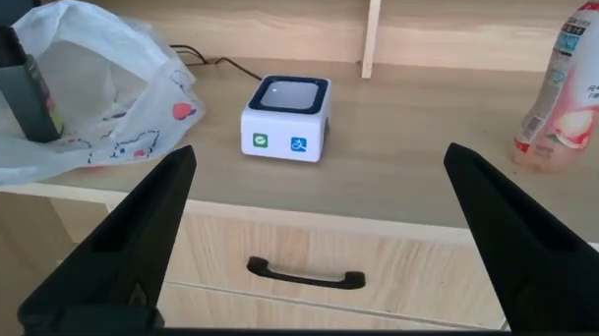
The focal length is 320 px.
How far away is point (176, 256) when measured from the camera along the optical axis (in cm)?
39.3

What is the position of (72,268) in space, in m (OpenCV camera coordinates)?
(-0.048, 0.021, 0.067)

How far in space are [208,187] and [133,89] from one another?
311 millimetres

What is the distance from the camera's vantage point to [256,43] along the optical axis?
0.72m

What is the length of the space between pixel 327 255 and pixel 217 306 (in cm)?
19.9

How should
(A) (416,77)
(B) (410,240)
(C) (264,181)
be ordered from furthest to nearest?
(A) (416,77)
(C) (264,181)
(B) (410,240)

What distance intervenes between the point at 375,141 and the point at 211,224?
0.23 metres

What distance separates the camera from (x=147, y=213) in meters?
0.09

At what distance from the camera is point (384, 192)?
340 millimetres

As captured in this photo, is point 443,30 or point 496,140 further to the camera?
point 443,30

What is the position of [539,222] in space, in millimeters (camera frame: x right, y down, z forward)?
(62, 14, 82)

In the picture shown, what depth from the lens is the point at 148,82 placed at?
0.50 metres

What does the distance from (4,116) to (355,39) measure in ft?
1.97

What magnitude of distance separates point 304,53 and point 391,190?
0.47 meters

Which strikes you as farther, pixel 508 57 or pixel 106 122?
pixel 508 57

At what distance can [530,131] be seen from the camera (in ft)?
1.15

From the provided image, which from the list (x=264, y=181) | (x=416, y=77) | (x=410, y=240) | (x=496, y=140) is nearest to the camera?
(x=410, y=240)

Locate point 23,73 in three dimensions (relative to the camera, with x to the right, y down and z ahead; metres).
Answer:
(-0.331, -0.114, 0.383)

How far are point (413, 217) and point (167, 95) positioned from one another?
1.132 feet

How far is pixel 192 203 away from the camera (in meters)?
0.34

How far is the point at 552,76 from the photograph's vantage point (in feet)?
1.06

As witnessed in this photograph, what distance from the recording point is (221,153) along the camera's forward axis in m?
0.41

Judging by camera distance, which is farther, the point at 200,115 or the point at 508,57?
the point at 508,57
